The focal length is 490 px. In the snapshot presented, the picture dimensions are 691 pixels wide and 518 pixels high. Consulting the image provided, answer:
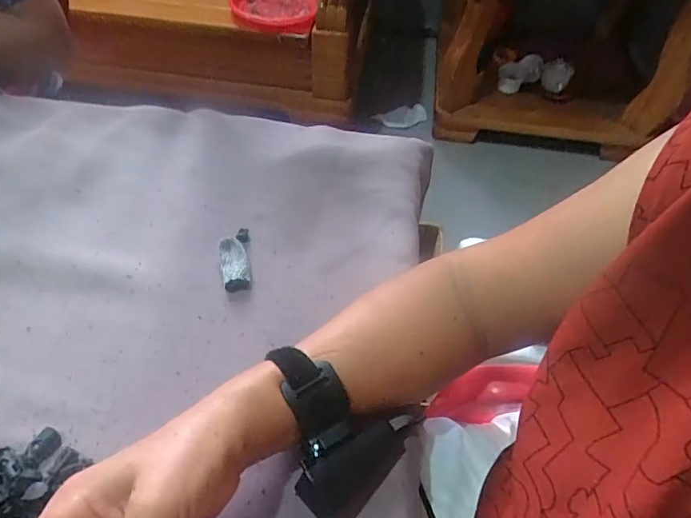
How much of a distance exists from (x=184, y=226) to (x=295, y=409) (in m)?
0.253

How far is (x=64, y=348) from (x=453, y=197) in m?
1.275

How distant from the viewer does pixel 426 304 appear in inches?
13.73

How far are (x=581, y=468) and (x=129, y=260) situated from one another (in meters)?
0.390

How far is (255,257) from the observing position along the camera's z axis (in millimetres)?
461

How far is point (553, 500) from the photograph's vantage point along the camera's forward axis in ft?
0.782

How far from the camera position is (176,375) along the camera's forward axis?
38.3 centimetres

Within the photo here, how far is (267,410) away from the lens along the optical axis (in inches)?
11.43

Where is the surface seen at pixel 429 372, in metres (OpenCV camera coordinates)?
(0.058, 0.080, 0.347)

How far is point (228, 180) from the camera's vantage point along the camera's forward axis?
1.682 feet

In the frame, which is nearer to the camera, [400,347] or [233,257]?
[400,347]

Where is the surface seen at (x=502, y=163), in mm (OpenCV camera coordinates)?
(467, -285, 1484)

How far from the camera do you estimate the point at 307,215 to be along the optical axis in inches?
19.49

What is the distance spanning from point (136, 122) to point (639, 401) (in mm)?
583

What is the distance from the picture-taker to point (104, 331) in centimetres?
40.2

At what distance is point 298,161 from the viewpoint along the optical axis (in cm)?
51.6

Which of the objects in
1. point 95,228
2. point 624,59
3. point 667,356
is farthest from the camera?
point 624,59

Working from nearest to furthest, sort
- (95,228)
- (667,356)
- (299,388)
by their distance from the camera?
(667,356) < (299,388) < (95,228)

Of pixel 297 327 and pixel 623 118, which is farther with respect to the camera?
pixel 623 118

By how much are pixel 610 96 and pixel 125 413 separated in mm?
1584

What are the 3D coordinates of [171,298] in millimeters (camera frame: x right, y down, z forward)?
(-154, 35, 428)

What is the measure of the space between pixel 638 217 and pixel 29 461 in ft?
1.308

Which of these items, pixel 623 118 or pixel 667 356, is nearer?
pixel 667 356
